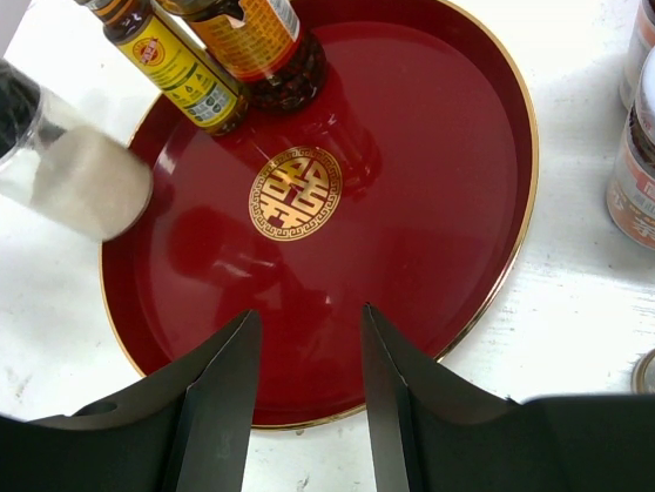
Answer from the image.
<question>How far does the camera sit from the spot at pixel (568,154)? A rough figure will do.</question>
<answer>25 cm.</answer>
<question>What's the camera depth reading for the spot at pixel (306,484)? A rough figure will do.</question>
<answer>25 cm.</answer>
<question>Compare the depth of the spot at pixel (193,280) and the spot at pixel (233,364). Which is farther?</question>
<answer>The spot at pixel (193,280).</answer>
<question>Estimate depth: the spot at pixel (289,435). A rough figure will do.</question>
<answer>26 cm.</answer>
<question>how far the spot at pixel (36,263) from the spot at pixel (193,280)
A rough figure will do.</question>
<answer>19 cm.</answer>
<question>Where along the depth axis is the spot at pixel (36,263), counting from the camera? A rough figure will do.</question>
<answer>41 cm.</answer>
